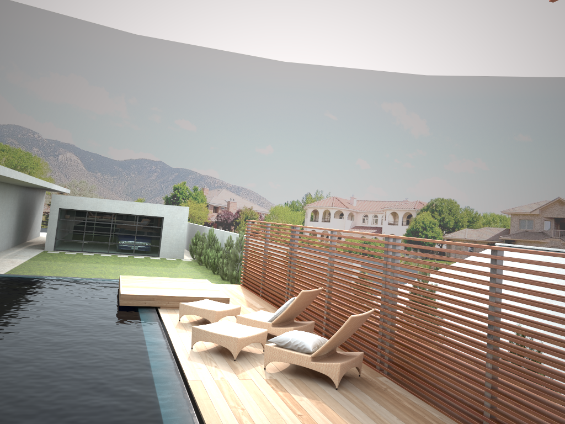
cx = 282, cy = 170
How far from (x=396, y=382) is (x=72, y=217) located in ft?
73.1

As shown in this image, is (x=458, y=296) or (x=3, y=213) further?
(x=3, y=213)

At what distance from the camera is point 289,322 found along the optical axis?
7668 mm

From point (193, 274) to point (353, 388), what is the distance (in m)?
15.0

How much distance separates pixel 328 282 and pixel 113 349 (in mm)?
3370

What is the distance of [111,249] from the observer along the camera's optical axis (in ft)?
82.2

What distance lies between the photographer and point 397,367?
5.80 m

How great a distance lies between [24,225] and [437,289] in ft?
86.4

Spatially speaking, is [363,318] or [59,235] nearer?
[363,318]

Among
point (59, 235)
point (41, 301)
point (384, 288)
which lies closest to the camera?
point (384, 288)

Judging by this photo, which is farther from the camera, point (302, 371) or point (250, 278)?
point (250, 278)

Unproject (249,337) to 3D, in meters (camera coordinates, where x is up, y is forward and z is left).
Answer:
(-2.16, 6.34, 0.43)

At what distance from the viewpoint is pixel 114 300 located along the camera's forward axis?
9.42 meters

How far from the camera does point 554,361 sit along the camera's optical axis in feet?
12.7

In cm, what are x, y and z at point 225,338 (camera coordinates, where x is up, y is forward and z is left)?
(-213, 622, 72)

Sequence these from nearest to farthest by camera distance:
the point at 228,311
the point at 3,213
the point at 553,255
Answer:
the point at 553,255, the point at 228,311, the point at 3,213

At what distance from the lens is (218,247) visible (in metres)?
20.5

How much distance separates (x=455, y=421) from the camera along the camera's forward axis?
4.78 meters

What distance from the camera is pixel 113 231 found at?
25.2 meters

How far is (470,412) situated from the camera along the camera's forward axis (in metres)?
4.60

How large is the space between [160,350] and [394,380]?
2.96 m

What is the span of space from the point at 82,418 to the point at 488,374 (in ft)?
11.8

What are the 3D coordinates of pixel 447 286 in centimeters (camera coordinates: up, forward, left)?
(-327, 1377, -467)
